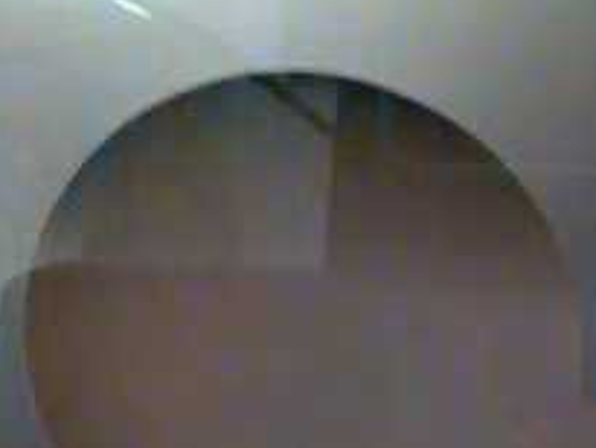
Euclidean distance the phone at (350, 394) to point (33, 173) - 1.3 in
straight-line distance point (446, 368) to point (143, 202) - 1.2 in
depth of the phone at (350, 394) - 3.3 in
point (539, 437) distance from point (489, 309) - 0.5 in
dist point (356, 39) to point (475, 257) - 0.8 in
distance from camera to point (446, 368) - 3.3 in
